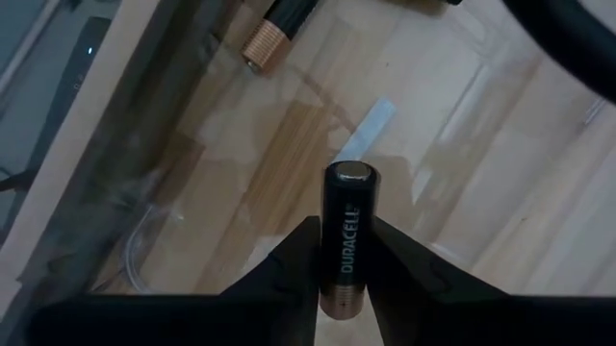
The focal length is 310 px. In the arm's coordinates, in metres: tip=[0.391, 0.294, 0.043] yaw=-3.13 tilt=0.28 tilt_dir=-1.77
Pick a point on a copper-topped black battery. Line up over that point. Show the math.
Copper-topped black battery: pixel (351, 178)
Spot straight below the gripper: (338, 230)
Offset right in the image ≈ -0.002 m
Offset up in the image ≈ 0.021 m
Image right, in the arm's axes = (cos(yaw), sin(yaw)) = (cos(-3.13), sin(-3.13)) = (-1.000, -0.012)
Image up, in the arm's axes = (-sin(yaw), cos(yaw)) = (0.012, -1.000)
Move = offset right * image right + offset up * image up = -0.002 * (-1.000, -0.012) + 0.021 * (0.012, -1.000) = (0.002, -0.021) m
Goal = tip + move = (0.391, 0.294) + (0.002, -0.021) = (0.393, 0.273) m
Distance to move = sqrt(0.002^2 + (-0.021)^2) = 0.021 m
Already lined up (within 0.02 m)? 0.021 >= 0.02, so no
